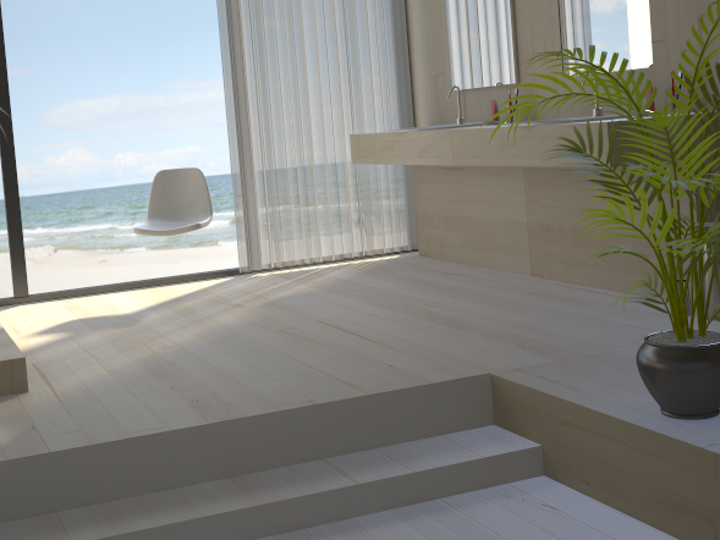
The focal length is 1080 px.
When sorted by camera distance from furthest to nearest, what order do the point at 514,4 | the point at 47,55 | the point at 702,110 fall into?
the point at 47,55, the point at 514,4, the point at 702,110

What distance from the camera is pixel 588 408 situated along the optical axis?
3.15 m

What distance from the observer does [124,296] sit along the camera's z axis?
5.89 meters

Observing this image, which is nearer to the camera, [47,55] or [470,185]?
[470,185]

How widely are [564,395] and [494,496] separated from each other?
36cm

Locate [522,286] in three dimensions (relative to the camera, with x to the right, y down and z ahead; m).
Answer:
(0.77, 0.07, 5.28)

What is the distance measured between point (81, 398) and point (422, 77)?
361 cm

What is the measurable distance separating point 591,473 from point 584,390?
0.27m

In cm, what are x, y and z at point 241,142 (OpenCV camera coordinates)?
(-69, -74, 623)

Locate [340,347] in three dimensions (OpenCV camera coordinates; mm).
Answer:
(-77, 294, 4180)

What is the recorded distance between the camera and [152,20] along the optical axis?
52.1 ft

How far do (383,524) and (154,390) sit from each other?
40.1 inches

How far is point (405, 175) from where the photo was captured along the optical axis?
6621 mm

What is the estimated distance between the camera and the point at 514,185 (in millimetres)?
5588

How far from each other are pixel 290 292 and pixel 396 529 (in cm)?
266

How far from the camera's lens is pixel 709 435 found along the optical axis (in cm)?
284

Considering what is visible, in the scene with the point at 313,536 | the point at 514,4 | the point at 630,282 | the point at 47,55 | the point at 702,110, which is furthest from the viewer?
the point at 47,55

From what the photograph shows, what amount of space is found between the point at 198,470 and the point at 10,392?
0.93 metres

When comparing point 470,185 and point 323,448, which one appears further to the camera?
point 470,185

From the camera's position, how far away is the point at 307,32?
6315 millimetres

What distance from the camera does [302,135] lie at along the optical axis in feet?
20.9

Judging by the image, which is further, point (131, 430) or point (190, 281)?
point (190, 281)

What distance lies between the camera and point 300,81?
6338 mm
